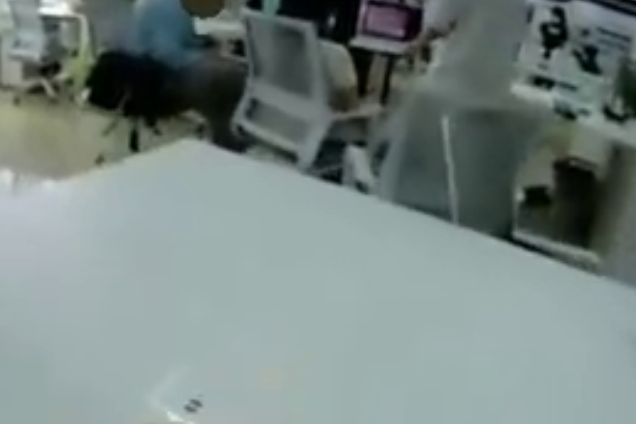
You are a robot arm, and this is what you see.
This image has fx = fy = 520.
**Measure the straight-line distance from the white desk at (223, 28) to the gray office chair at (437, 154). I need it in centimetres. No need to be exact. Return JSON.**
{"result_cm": 267}

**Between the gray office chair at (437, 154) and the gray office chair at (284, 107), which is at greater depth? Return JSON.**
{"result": "gray office chair at (284, 107)"}

